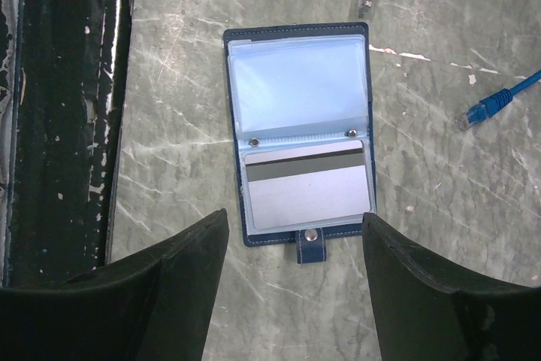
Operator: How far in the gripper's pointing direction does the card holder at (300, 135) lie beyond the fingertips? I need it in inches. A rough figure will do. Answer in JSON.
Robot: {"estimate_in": 4}
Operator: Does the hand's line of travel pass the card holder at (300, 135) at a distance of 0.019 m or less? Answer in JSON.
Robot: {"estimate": false}
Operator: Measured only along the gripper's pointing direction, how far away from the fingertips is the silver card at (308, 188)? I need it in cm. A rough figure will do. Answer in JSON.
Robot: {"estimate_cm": 7}
